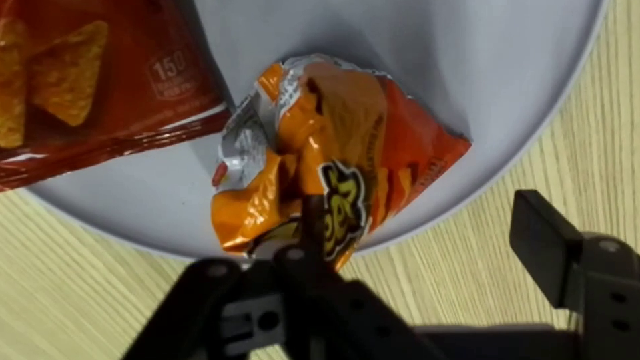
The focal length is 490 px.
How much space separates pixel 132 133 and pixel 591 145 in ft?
0.678

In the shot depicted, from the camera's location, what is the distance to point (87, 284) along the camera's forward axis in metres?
0.288

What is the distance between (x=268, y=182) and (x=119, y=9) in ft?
0.247

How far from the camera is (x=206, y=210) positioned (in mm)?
246

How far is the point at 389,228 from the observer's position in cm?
24.6

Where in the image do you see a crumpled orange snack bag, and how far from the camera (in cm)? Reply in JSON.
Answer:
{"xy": [334, 143], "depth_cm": 15.6}

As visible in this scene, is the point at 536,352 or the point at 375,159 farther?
the point at 375,159

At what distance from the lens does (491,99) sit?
8.11 inches

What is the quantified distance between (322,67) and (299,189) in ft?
0.135

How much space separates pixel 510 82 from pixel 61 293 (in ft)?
0.891

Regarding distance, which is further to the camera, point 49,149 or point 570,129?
point 570,129

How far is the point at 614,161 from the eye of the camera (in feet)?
0.773

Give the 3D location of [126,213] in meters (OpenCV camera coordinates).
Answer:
(-0.094, 0.016, 0.240)

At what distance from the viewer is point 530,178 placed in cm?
24.2

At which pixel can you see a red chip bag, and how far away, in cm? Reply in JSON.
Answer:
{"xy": [61, 63], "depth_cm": 15.8}

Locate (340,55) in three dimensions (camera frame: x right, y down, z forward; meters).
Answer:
(0.008, -0.051, 0.198)

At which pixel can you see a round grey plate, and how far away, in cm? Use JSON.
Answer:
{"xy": [500, 63], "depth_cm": 19.7}

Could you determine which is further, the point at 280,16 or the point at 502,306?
the point at 502,306

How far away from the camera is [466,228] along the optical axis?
0.263 meters

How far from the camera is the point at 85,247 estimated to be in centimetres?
27.0
